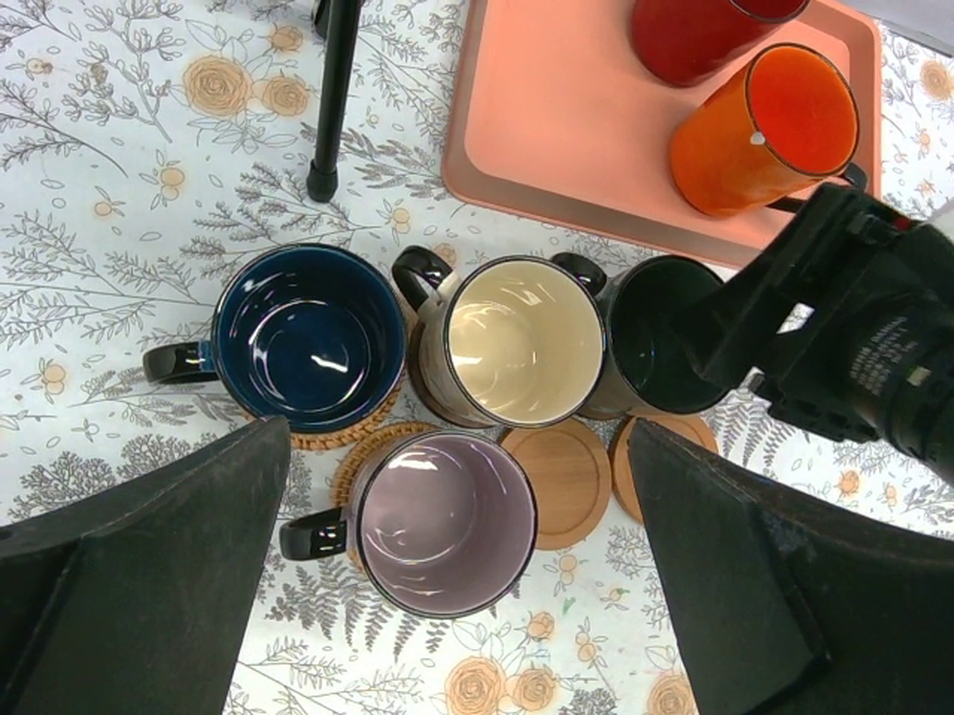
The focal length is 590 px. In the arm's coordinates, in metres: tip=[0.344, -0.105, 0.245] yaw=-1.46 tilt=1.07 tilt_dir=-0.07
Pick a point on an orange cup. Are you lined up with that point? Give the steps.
Orange cup: at (780, 90)
Spot straight below the gripper: (348, 446)
Offset right in the picture ≈ 0.265 m
Offset up in the picture ≈ 0.238 m
Picture right, in the arm's axes = (cos(yaw), sin(yaw)) = (cos(-1.46), sin(-1.46)) = (0.111, -0.994)
Picture up, in the arm's axes = (-sin(yaw), cos(yaw)) = (0.994, 0.111)
Move = offset right × picture right + offset up × picture up = 0.265 × (0.111, -0.994) + 0.238 × (0.994, 0.111) = (0.266, -0.237) m
Goal = tip + move = (0.344, -0.105) + (0.266, -0.237) = (0.610, -0.342) m
Length of the move = √(0.266² + (-0.237)²) = 0.356 m
Lined up (within 0.02 m)? 0.356 ≥ 0.02, so no
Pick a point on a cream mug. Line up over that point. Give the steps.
Cream mug: at (515, 335)
Spot straight below the gripper: (348, 446)
Offset right in the picture ≈ 0.101 m
Offset up in the picture ≈ 0.071 m
Picture right, in the arm's axes = (cos(yaw), sin(yaw)) = (cos(-1.46), sin(-1.46)) = (0.111, -0.994)
Picture up, in the arm's axes = (-sin(yaw), cos(yaw)) = (0.994, 0.111)
Move = offset right × picture right + offset up × picture up = 0.101 × (0.111, -0.994) + 0.071 × (0.994, 0.111) = (0.082, -0.093) m
Goal = tip + move = (0.344, -0.105) + (0.082, -0.093) = (0.426, -0.198) m
Length of the move = √(0.082² + (-0.093)²) = 0.124 m
Already lined up (within 0.02 m)? 0.124 ≥ 0.02, so no
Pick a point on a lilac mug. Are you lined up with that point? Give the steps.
Lilac mug: at (438, 514)
Spot straight below the gripper: (348, 446)
Offset right in the picture ≈ 0.054 m
Offset up in the picture ≈ -0.041 m
Picture right, in the arm's axes = (cos(yaw), sin(yaw)) = (cos(-1.46), sin(-1.46)) = (0.111, -0.994)
Picture up, in the arm's axes = (-sin(yaw), cos(yaw)) = (0.994, 0.111)
Move = offset right × picture right + offset up × picture up = 0.054 × (0.111, -0.994) + (-0.041) × (0.994, 0.111) = (-0.035, -0.058) m
Goal = tip + move = (0.344, -0.105) + (-0.035, -0.058) = (0.309, -0.163) m
Length of the move = √((-0.035)² + (-0.058)²) = 0.068 m
Lined up (within 0.02 m)? 0.068 ≥ 0.02, so no
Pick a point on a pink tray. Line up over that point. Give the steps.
Pink tray: at (561, 122)
Spot straight below the gripper: (348, 446)
Offset right in the picture ≈ 0.136 m
Offset up in the picture ≈ 0.226 m
Picture right, in the arm's axes = (cos(yaw), sin(yaw)) = (cos(-1.46), sin(-1.46)) = (0.111, -0.994)
Picture up, in the arm's axes = (-sin(yaw), cos(yaw)) = (0.994, 0.111)
Move = offset right × picture right + offset up × picture up = 0.136 × (0.111, -0.994) + 0.226 × (0.994, 0.111) = (0.240, -0.110) m
Goal = tip + move = (0.344, -0.105) + (0.240, -0.110) = (0.584, -0.215) m
Length of the move = √(0.240² + (-0.110)²) = 0.264 m
Already lined up (within 0.02 m)? 0.264 ≥ 0.02, so no
